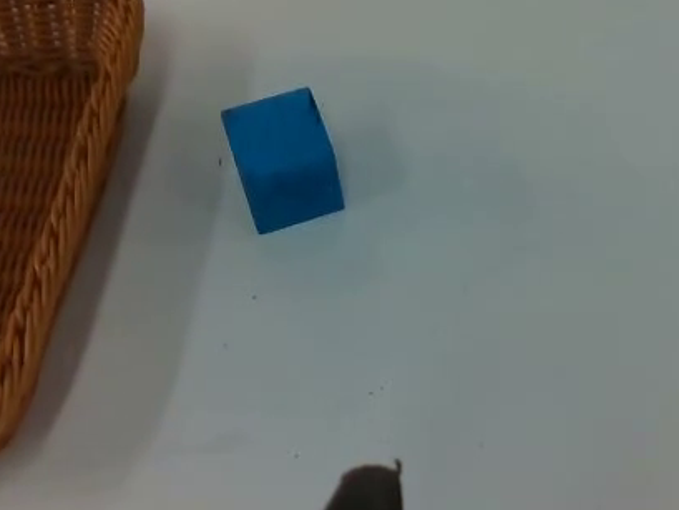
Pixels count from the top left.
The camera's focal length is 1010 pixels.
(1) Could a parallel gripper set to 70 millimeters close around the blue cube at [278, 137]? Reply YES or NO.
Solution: YES
